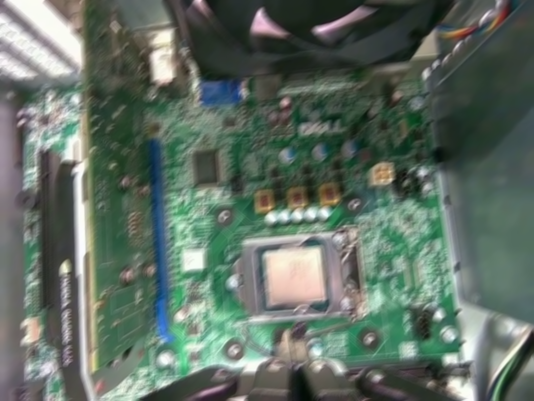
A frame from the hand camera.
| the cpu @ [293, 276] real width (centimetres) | 3.3 |
